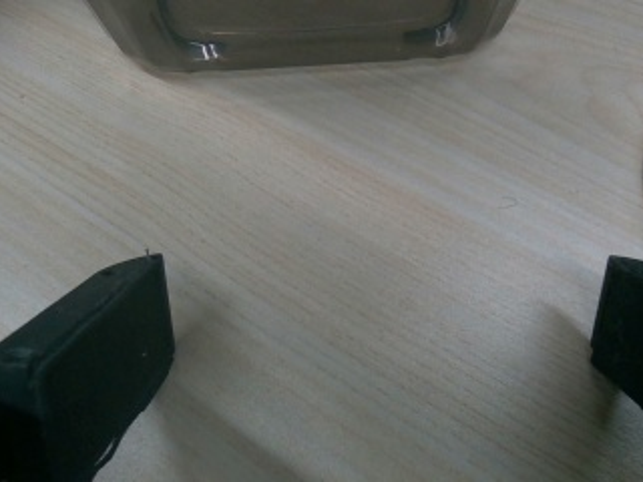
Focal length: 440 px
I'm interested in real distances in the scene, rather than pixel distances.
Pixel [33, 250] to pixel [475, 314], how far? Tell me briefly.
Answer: Roughly 10.9 centimetres in a straight line.
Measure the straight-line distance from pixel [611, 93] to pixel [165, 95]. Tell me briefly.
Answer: 13.5 centimetres
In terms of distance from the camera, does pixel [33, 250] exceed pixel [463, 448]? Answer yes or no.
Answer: yes
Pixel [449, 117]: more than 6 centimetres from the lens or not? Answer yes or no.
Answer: yes
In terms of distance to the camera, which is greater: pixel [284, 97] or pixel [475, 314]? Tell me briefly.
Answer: That would be pixel [284, 97].
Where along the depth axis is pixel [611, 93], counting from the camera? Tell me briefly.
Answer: 12.8 centimetres or so.
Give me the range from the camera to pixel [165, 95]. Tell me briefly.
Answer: I'd say 13.4 centimetres.
